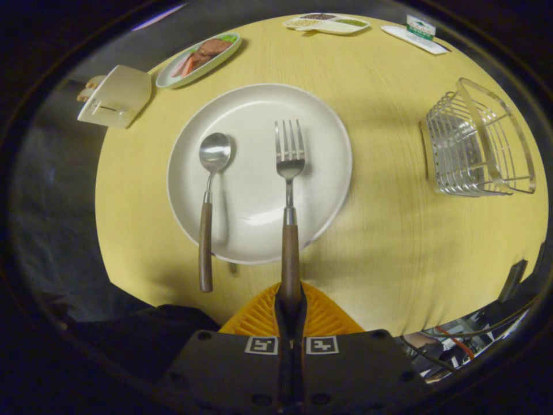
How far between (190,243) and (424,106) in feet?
1.22

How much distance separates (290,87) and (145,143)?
287 mm

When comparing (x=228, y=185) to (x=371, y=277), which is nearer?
(x=371, y=277)

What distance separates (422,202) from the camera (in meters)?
0.15

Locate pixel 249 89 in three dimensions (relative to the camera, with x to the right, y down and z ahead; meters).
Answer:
(-0.037, -0.161, 0.182)

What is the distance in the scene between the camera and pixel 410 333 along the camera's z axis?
5.70 inches

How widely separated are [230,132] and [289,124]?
7.6cm

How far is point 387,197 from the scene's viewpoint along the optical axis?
0.545ft

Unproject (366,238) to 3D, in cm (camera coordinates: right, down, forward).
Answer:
(9.0, 3.6, 17.2)

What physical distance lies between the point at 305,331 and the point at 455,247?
202 millimetres

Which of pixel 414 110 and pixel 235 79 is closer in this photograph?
pixel 414 110

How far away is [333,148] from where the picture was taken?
170 mm

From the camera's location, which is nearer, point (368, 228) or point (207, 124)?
point (368, 228)

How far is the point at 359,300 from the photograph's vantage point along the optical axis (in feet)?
0.56

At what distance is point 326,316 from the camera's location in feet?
0.28

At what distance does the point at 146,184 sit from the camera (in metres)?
0.27

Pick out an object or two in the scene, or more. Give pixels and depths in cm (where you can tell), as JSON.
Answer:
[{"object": "spoon", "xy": [208, 196], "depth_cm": 19.4}, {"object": "yellow round table", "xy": [382, 241], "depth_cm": 16.7}, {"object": "divided tray", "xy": [328, 23]}, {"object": "white plate", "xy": [318, 121], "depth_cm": 17.5}, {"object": "cream box-like holder", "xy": [116, 96]}, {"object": "wire cutlery holder", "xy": [474, 144]}]

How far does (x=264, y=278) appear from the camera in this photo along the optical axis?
202 millimetres
